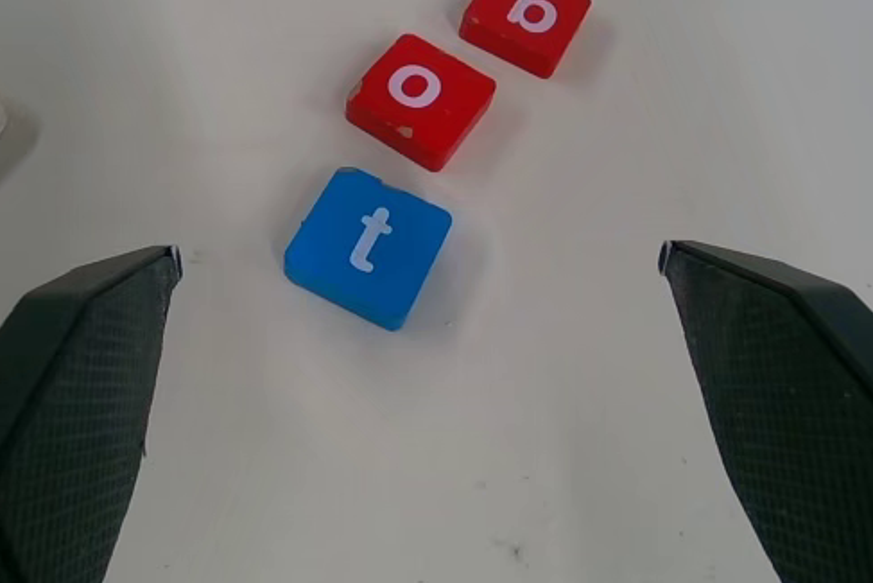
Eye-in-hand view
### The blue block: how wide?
3.1 cm.

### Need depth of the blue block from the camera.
16.5 cm.

